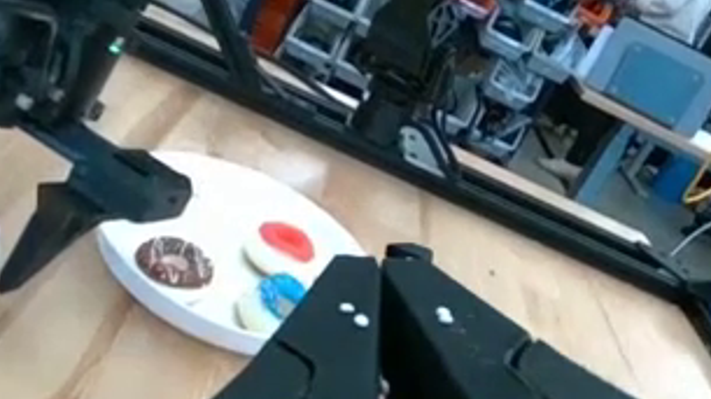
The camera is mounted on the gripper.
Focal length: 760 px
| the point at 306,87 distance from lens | 80.3 cm. |
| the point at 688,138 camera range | 216.6 cm. |
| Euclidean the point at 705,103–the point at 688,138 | 11.0 cm. |
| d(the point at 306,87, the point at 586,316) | 35.7 cm. |
